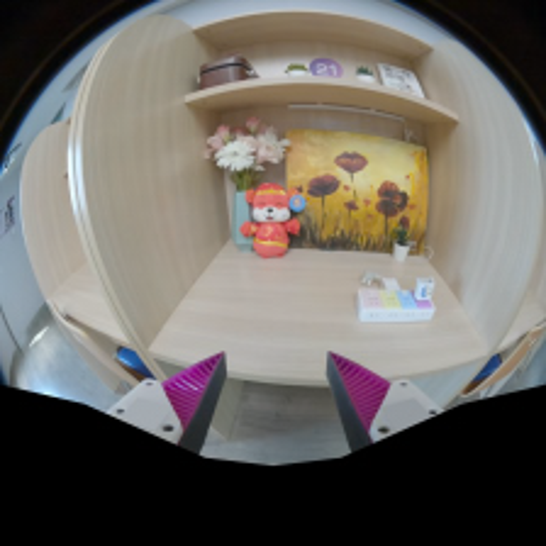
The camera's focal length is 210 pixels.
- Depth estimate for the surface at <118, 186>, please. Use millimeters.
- 268 millimeters.
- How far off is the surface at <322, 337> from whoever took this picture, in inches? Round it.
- 15 inches.
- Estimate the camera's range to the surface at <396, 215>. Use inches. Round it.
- 24 inches.
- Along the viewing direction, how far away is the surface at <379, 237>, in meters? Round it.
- 0.64 meters.
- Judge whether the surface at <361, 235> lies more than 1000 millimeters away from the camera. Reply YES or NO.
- NO.
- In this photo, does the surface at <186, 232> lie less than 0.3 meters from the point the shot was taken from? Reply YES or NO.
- NO.
